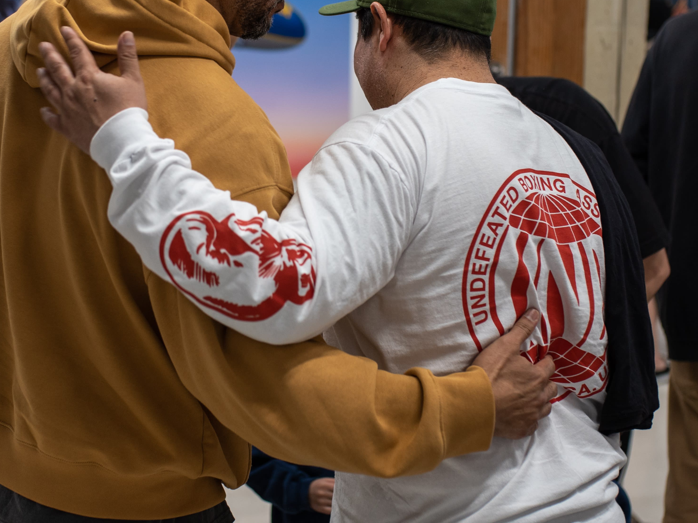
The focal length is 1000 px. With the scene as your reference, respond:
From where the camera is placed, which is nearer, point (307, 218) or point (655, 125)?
point (307, 218)

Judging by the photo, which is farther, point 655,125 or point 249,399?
point 655,125

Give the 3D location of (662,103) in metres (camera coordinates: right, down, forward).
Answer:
(0.75, -0.38, 2.42)

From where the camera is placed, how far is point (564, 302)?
129cm

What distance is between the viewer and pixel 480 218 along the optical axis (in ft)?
3.96

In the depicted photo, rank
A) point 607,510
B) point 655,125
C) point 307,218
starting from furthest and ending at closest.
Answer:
1. point 655,125
2. point 607,510
3. point 307,218

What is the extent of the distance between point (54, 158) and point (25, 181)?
0.07 meters

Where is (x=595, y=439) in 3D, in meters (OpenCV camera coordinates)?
(0.32, 0.23, 1.34)

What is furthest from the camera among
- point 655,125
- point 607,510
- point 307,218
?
point 655,125

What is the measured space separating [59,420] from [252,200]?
1.25 ft

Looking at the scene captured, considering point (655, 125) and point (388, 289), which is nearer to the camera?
point (388, 289)

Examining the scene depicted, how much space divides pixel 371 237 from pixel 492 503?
36cm

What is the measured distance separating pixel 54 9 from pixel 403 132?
438mm

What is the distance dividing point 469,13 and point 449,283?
38cm

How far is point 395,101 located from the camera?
1356mm

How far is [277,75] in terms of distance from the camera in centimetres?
527

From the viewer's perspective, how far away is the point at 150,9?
116 centimetres

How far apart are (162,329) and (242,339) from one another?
110mm

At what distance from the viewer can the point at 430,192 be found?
1196 mm

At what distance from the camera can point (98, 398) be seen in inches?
48.9

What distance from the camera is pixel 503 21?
8.60ft

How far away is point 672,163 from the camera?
2394mm

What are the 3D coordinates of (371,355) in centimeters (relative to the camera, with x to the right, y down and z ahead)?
(3, 12, 129)
